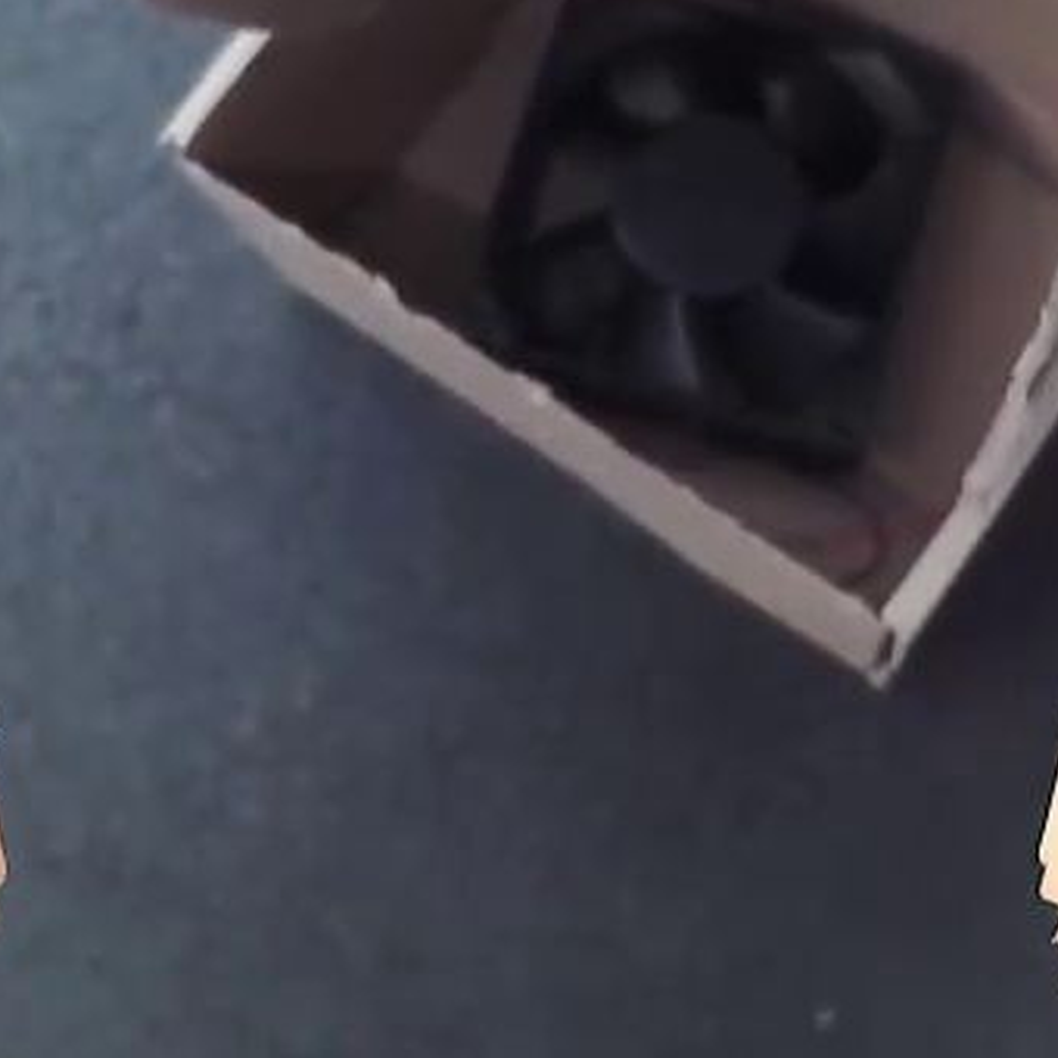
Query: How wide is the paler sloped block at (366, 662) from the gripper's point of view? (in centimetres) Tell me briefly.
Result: This photo doesn't show any paler sloped block.
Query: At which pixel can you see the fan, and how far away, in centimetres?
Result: (720, 231), 36.7 cm
